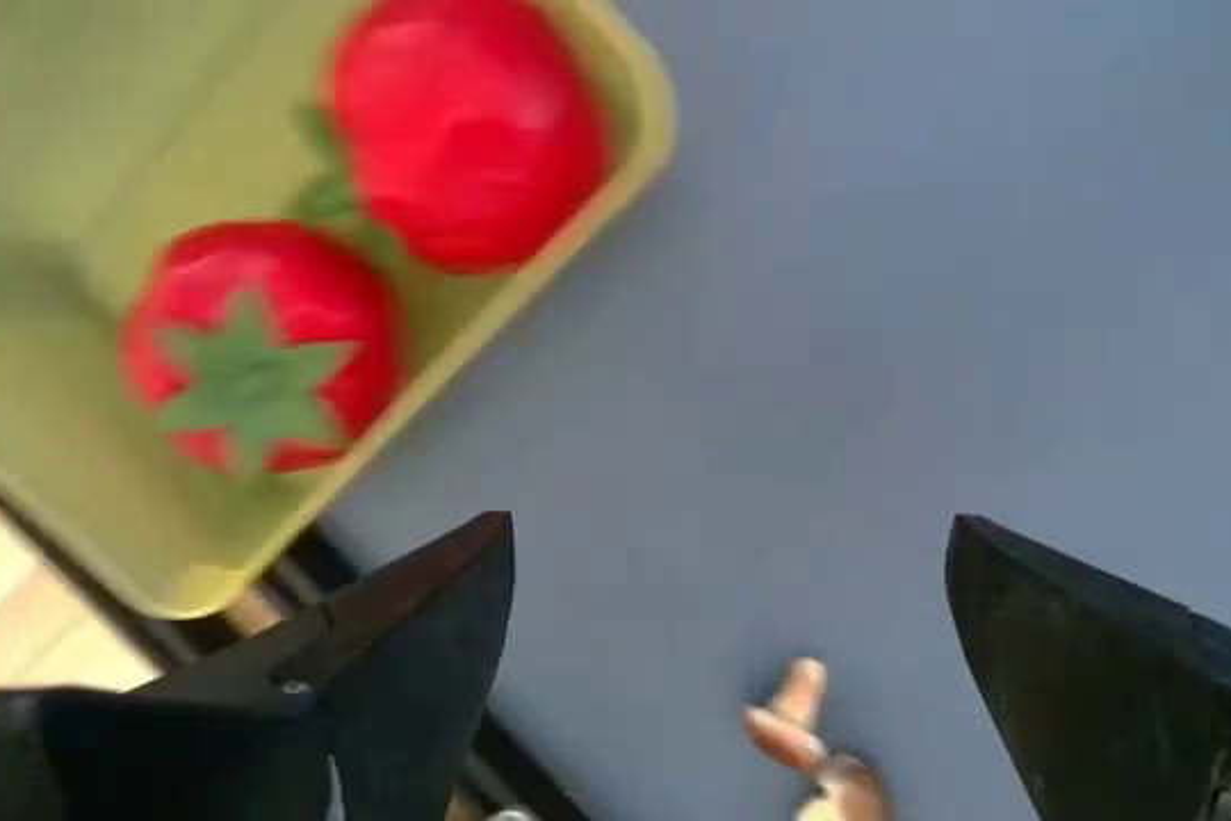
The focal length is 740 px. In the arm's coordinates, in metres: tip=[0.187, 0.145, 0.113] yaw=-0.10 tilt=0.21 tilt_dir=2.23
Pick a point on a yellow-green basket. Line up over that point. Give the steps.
Yellow-green basket: pixel (49, 185)
Spot straight below the gripper: (763, 402)
Error right in the picture ≈ -0.218 m
Error up in the picture ≈ 0.068 m
Picture right, in the arm's axes = (cos(yaw), sin(yaw)) = (cos(-0.10), sin(-0.10)) = (0.995, -0.100)
Picture up, in the arm's axes = (-sin(yaw), cos(yaw)) = (0.100, 0.995)
Move = error right × picture right + error up × picture up = -0.218 × (0.995, -0.100) + 0.068 × (0.100, 0.995) = (-0.210, 0.089) m
Target = tip + move = (0.187, 0.145) + (-0.210, 0.089) = (-0.023, 0.234) m
Length of the move = √((-0.210)² + 0.089²) = 0.228 m
Lined up before the move (within 0.02 m)? 0.228 ≥ 0.02, so no
